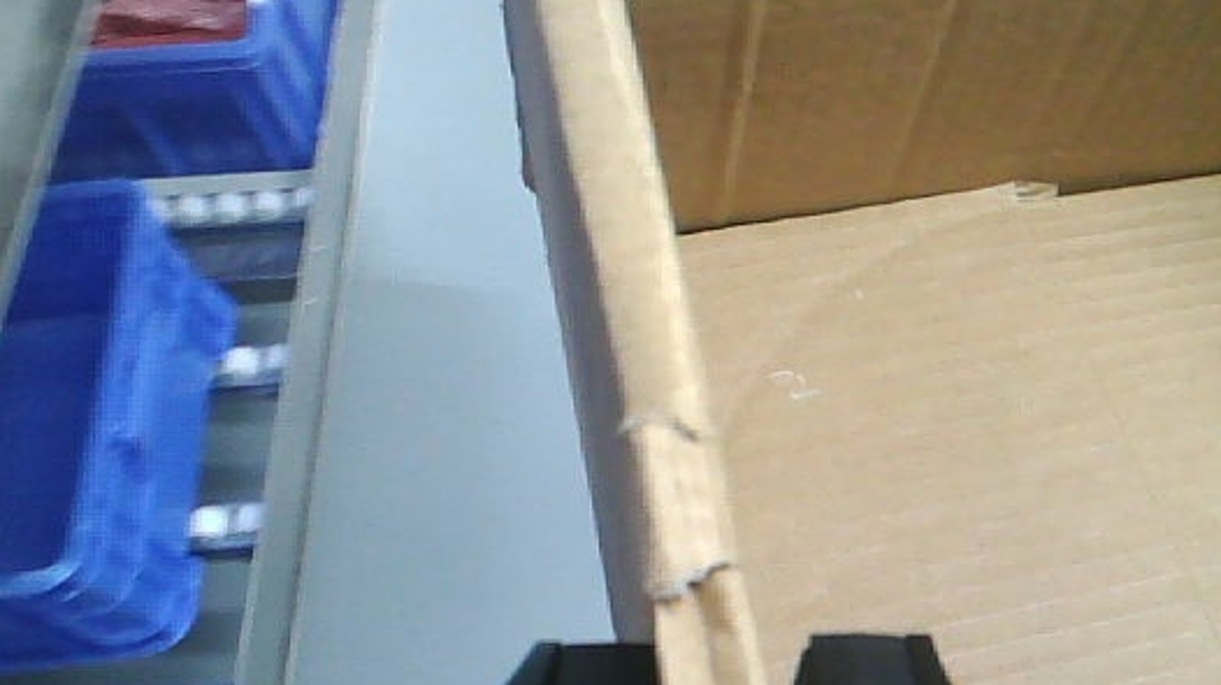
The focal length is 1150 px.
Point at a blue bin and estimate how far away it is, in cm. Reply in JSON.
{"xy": [121, 602], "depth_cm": 81.5}
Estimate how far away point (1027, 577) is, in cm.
29.6
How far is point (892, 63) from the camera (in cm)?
28.7
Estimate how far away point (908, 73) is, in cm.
29.1
